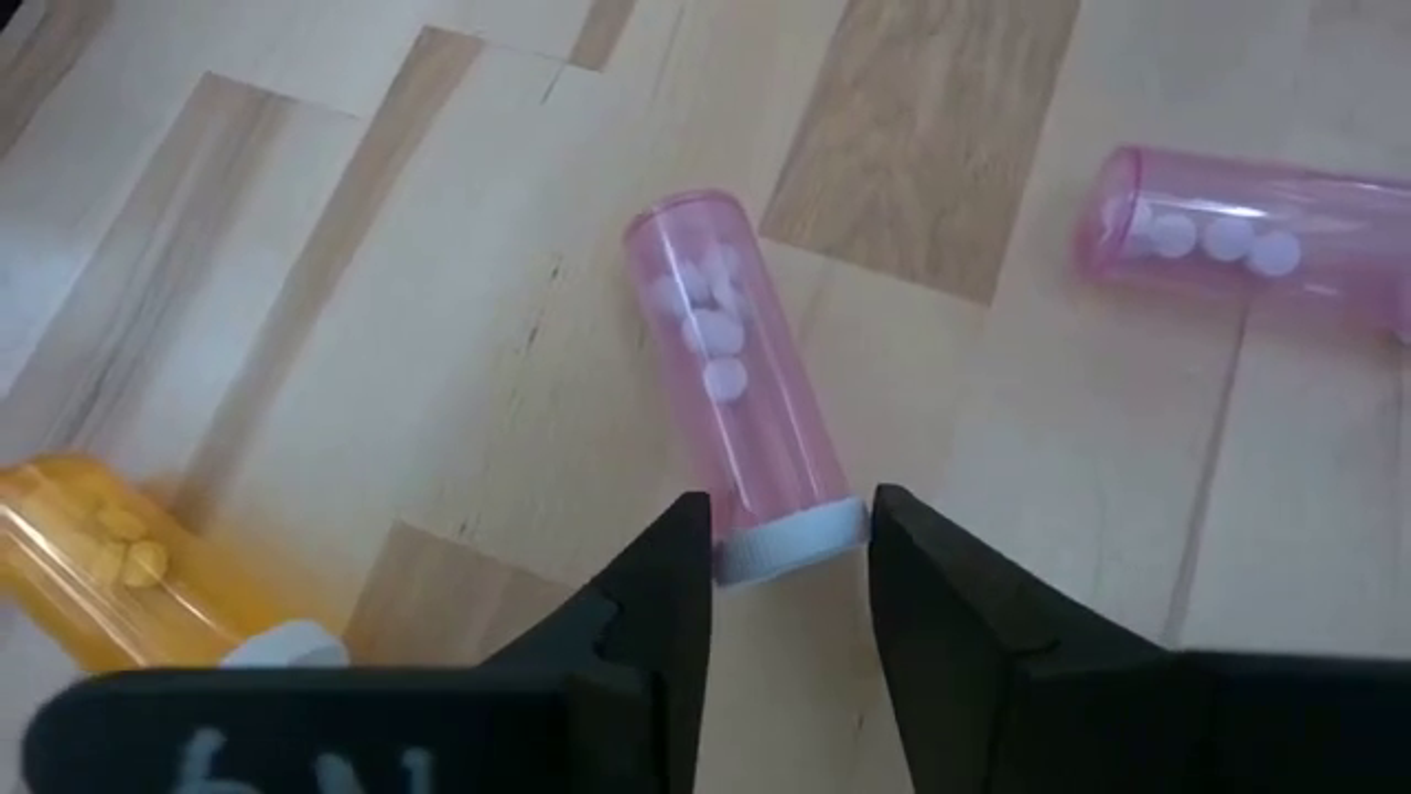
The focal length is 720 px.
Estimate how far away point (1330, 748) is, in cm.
3.4
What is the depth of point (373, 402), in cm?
13.7
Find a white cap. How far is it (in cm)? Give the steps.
Location: (296, 642)
Opposite edges: (241, 644), (342, 644)
Size in pixels = 342 − 241 = 101 px
True size ≈ 1.5 cm
Distance from the camera = focal length × true size / size in pixels = 720 × 1.5 / 101 = 10.7 cm
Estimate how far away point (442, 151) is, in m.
0.15
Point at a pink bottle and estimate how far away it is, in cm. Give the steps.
Location: (785, 508)
Opposite edges: (673, 400), (801, 364)
Size in pixels = √((801 − 673)² + (400 − 364)²) = 133 px
True size ≈ 2.3 cm
Distance from the camera = focal length × true size / size in pixels = 720 × 2.3 / 133 = 12.5 cm
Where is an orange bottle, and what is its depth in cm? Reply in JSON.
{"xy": [144, 598], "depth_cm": 11.4}
